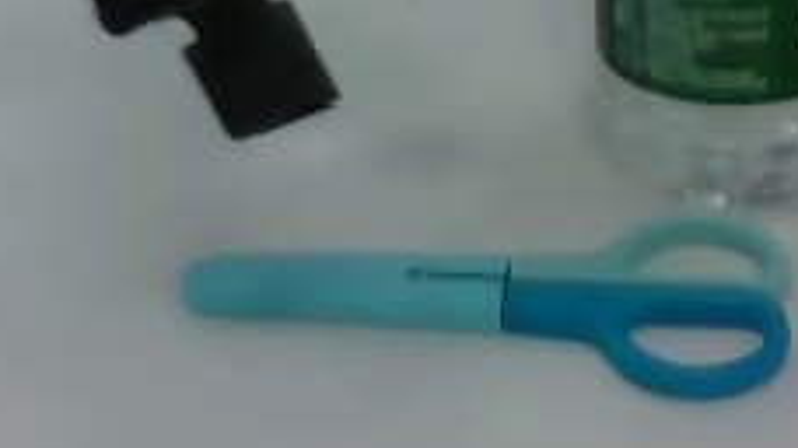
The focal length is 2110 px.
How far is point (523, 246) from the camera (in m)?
0.442
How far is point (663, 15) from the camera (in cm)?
42.7
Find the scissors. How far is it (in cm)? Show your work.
Pixel: (596, 295)
Edges: (187, 306), (782, 306)
Span in pixels = 782 − 187 = 595 px
Physical span ≈ 11.9 cm
Distance from the camera = focal length × physical span / span in pixels = 2110 × 11.9 / 595 = 42.2 cm
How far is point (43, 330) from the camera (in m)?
0.436
